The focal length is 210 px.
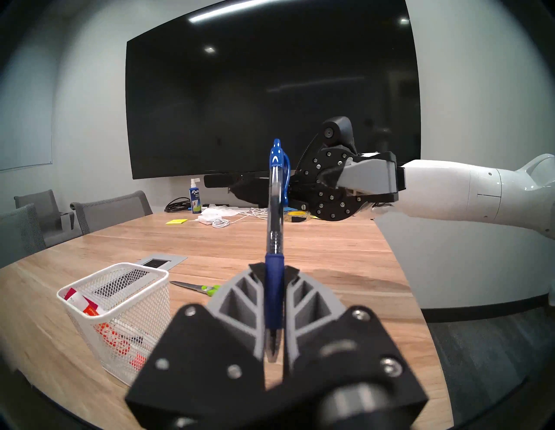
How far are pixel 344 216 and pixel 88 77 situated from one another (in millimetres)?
2309

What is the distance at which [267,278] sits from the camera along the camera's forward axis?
0.111 metres

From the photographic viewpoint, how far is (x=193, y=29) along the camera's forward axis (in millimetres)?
1005

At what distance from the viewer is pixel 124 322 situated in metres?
0.165

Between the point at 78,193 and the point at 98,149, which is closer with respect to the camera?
the point at 98,149

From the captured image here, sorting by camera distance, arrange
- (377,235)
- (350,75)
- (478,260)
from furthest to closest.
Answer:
(478,260), (350,75), (377,235)

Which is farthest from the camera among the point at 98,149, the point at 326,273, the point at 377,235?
the point at 98,149

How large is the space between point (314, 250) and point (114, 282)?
1.448 ft

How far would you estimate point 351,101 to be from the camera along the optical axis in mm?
907

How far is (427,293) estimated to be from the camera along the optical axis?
1.141 metres

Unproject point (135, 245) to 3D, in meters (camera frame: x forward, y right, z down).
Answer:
(0.641, -0.457, 0.105)

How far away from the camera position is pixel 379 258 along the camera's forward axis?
482 millimetres

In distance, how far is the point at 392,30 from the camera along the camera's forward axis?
0.772m

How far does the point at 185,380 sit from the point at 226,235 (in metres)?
0.676

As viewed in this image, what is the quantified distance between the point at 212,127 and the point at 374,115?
2.650 ft

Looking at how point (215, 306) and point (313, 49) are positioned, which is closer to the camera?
point (215, 306)

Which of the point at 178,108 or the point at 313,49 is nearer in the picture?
the point at 313,49

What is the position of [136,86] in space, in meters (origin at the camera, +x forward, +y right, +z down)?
(1.155, -0.879, -0.798)

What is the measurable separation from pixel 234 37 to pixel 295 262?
116.1 centimetres

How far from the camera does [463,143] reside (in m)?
0.898

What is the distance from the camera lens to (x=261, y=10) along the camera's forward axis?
0.902m

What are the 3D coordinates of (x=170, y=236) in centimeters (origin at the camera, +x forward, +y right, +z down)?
(73.1, -37.8, 8.2)

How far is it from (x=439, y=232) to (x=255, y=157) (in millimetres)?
1068
